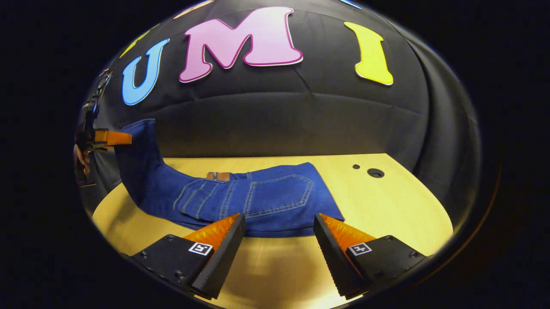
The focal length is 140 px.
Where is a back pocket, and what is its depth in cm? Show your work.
Position in the image: (277, 195)
Endpoints: (246, 201), (312, 188)
Apparent span = √((312 − 246)² + (201 − 188)²) = 67 px
True span ≈ 12.3 cm
Depth = focal length × true span ÷ apparent span = 140 × 12.3 ÷ 67 = 25.7 cm
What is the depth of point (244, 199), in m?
0.243
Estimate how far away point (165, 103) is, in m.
0.332
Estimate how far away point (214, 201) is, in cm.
23.5
